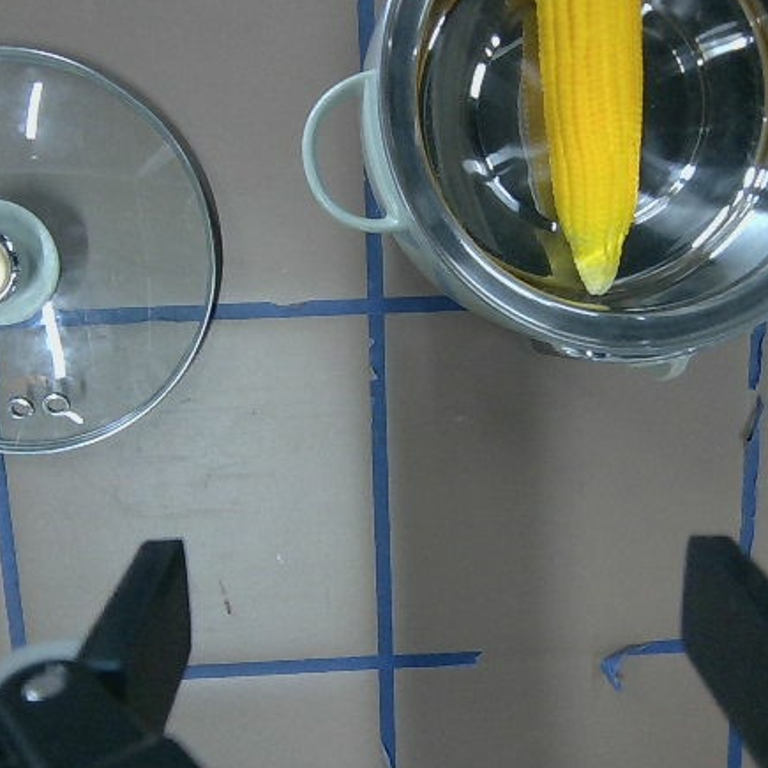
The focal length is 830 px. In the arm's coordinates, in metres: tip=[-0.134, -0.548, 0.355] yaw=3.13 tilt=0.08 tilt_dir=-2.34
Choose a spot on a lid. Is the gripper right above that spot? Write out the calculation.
Lid: at (13, 230)
Where the gripper would land: (375, 336)
Offset right in the image ≈ -0.197 m
Offset up in the image ≈ 0.068 m
Image right, in the arm's axes = (cos(yaw), sin(yaw)) = (cos(3.13), sin(3.13)) = (-1.000, 0.012)
Image up, in the arm's axes = (-sin(yaw), cos(yaw)) = (-0.012, -1.000)
Move = offset right × image right + offset up × image up = -0.197 × (-1.000, 0.012) + 0.068 × (-0.012, -1.000) = (0.196, -0.070) m
Target = tip + move = (-0.134, -0.548) + (0.196, -0.070) = (0.062, -0.618) m
Length of the move = √(0.196² + (-0.070)²) = 0.208 m
Lined up (within 0.02 m)? 0.208 ≥ 0.02, so no
